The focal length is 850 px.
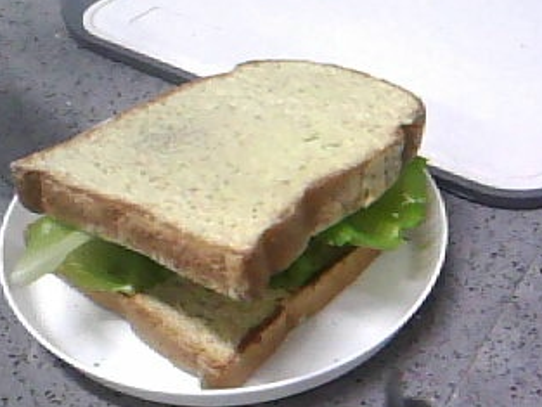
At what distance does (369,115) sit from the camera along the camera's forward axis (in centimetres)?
34.1

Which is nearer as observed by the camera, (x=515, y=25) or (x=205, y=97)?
(x=205, y=97)

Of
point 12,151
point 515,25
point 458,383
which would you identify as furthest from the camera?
point 515,25

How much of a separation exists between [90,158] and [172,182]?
0.04 metres

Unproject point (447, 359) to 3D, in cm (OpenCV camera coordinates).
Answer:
(6.9, 6.1, 32.6)

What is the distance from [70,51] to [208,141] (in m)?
0.20

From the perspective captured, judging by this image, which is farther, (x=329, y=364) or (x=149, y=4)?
(x=149, y=4)

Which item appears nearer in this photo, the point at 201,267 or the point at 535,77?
the point at 201,267

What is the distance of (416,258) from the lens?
0.35 m

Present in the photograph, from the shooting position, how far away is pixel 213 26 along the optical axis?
50.8 centimetres

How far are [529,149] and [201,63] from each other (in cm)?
18.5

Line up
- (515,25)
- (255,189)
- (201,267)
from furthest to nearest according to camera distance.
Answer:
(515,25)
(255,189)
(201,267)

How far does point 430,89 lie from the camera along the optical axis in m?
0.46

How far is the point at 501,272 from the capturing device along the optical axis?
0.36 meters

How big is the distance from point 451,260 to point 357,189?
0.08 meters

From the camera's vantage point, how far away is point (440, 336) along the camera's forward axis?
33.5 centimetres

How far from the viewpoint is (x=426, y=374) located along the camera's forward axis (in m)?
0.32

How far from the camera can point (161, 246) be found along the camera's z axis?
0.29 metres

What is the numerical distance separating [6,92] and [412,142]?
0.24m

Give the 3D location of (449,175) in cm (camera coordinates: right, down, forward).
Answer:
(8.4, -1.3, 39.9)

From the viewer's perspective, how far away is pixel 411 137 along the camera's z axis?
0.34 metres

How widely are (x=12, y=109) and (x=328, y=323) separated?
220 millimetres

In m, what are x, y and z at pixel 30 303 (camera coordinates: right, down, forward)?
(-0.092, 0.039, 0.340)
